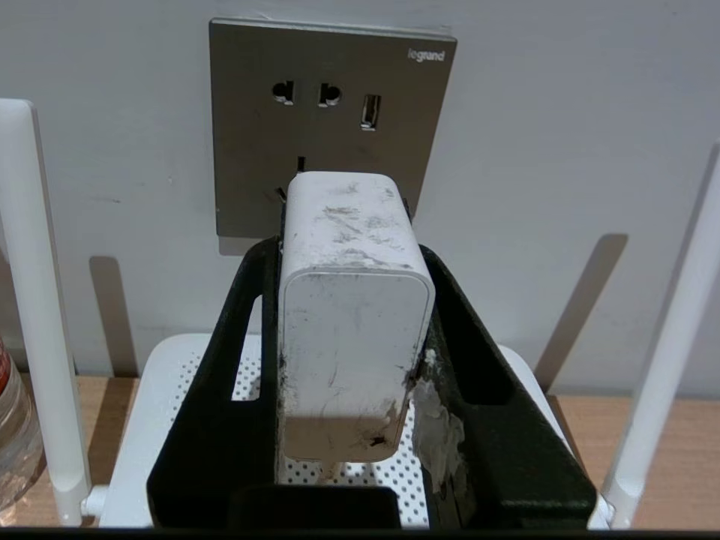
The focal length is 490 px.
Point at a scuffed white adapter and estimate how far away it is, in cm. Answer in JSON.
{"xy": [354, 316], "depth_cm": 9.8}
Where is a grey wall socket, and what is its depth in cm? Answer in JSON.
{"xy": [331, 112], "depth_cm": 18.4}
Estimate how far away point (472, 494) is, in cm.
7.1
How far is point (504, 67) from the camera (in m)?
0.184
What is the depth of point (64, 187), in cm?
21.4
